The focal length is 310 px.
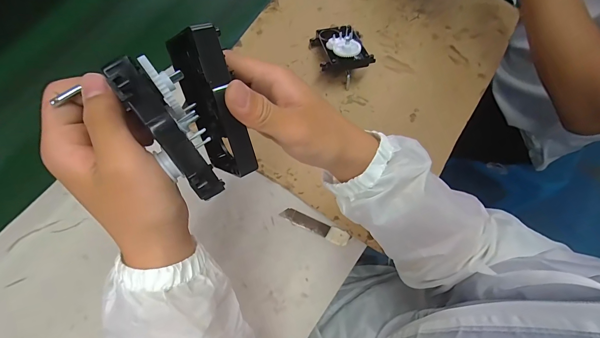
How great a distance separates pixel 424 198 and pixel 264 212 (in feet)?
0.741

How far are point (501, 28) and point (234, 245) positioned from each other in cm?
59.9

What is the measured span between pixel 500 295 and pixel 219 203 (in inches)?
12.97

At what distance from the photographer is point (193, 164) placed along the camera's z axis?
0.200 m

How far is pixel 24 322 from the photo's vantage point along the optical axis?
0.375 m

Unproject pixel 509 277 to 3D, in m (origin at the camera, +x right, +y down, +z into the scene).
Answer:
(0.162, 0.084, 0.238)

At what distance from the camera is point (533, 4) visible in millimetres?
423

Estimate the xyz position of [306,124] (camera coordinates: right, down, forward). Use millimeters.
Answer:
(5, -31, 216)

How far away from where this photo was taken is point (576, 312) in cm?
18.8

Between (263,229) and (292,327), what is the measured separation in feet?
0.422

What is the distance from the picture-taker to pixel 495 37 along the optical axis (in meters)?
0.556

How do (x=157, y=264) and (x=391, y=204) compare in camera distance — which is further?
(x=391, y=204)

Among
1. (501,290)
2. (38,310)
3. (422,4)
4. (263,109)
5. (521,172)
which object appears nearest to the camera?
(263,109)

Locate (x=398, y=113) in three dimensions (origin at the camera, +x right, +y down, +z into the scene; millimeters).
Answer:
(158, -89, 492)

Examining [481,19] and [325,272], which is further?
[481,19]

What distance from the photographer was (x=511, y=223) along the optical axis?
1.055ft

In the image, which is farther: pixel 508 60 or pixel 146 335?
pixel 508 60

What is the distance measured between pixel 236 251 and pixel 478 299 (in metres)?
0.280

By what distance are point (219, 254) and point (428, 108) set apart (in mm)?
388

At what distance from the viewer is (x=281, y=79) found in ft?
0.762

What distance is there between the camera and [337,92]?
495mm

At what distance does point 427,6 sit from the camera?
567mm

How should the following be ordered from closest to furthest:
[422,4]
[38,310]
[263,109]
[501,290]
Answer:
[263,109], [501,290], [38,310], [422,4]
